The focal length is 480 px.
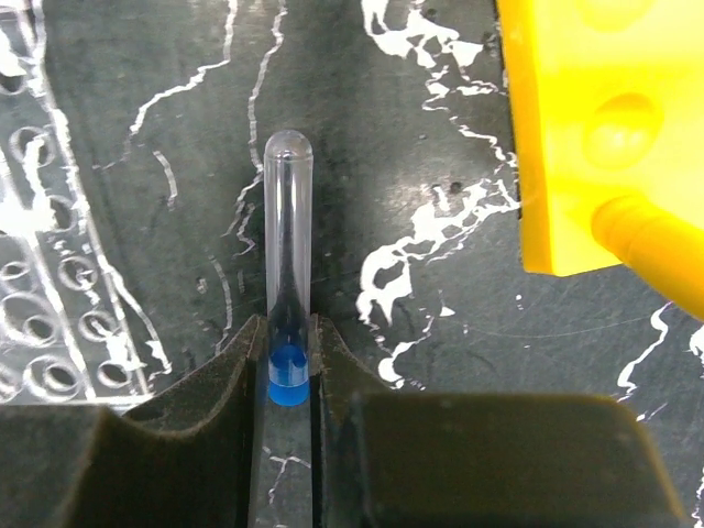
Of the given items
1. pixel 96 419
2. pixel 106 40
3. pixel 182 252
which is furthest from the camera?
pixel 182 252

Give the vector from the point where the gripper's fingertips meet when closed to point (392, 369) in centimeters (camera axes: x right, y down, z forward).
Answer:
(3.3, 1.6, 1.4)

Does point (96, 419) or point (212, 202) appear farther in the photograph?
point (212, 202)

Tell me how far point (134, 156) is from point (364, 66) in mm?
67

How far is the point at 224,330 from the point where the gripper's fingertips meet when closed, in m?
0.02

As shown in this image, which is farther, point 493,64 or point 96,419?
point 493,64

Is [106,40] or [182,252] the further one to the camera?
[182,252]

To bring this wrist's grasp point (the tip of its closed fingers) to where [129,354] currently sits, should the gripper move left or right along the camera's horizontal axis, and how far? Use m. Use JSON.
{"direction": "left", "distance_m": 0.055}

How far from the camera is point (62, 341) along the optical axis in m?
0.15

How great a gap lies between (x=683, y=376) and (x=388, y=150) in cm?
12.8

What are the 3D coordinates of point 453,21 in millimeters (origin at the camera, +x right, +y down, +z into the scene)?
(24, -59, 118)

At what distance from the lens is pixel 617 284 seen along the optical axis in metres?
0.15

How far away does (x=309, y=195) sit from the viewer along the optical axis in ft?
0.42

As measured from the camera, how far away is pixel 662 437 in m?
0.18

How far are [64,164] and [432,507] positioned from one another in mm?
137

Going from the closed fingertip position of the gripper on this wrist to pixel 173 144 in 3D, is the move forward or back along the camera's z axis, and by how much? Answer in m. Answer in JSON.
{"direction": "back", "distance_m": 0.021}

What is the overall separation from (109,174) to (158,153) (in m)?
0.02

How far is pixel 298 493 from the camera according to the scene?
0.19m

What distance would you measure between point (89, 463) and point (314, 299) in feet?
0.39

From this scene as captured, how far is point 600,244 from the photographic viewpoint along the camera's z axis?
0.419ft

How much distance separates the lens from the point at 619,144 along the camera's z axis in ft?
0.39

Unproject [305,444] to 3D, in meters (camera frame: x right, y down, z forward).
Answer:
(-0.018, 0.067, 0.176)

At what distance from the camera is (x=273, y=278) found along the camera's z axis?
0.14 meters

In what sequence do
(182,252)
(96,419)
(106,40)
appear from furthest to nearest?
(182,252) > (106,40) > (96,419)

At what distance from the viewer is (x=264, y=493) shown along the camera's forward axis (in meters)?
0.19

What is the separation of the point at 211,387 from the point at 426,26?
0.318ft

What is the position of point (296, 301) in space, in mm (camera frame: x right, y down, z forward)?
(-16, 11, 138)
